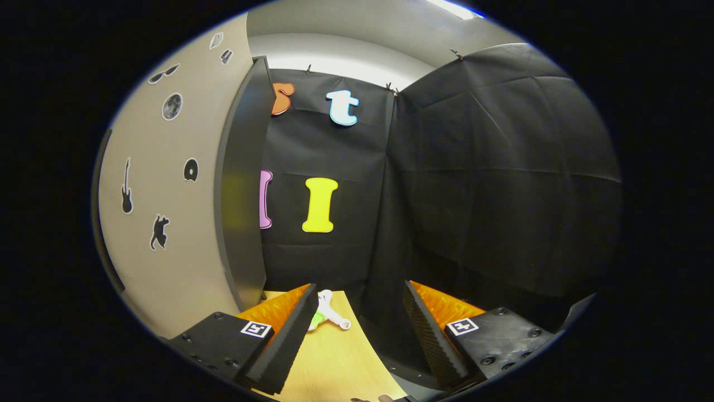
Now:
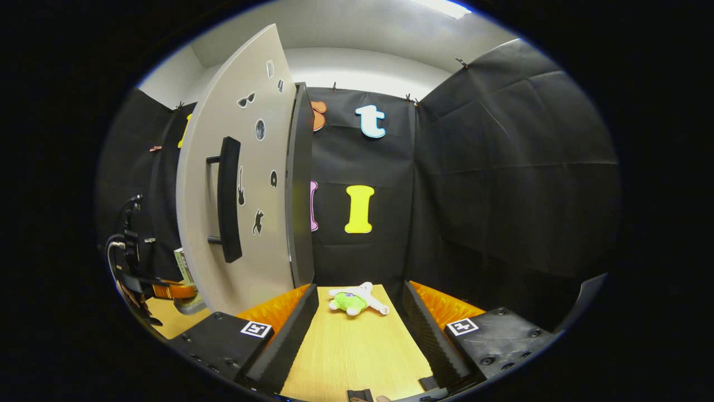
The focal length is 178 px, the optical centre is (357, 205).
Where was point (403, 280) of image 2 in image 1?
[367, 284]
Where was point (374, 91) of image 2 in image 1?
[352, 77]
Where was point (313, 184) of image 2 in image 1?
[267, 174]
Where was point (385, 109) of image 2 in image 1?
[360, 96]
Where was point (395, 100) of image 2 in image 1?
[373, 87]
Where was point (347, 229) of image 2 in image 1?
[305, 227]
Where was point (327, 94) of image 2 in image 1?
[298, 76]
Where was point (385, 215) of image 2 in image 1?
[349, 213]
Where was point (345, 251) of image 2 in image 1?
[302, 252]
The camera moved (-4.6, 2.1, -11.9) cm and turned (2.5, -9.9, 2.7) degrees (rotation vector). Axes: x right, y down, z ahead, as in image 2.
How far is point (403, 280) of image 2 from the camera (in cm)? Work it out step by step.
Match in image 1: (367, 284)
Lens distortion: too large to triangulate
Depth by eye ~ 108.9 cm
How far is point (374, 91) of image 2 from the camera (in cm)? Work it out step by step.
Match in image 1: (352, 77)
Lens distortion: too large to triangulate
Depth by eye ~ 103.0 cm
